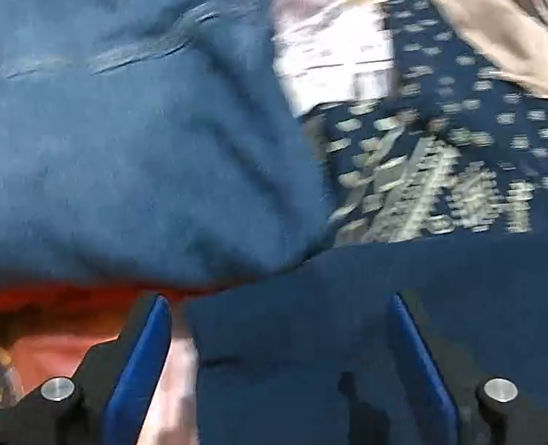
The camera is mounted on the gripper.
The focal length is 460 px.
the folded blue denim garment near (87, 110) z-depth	0.211 metres
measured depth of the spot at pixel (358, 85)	0.335 metres
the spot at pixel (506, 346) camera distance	0.179 metres
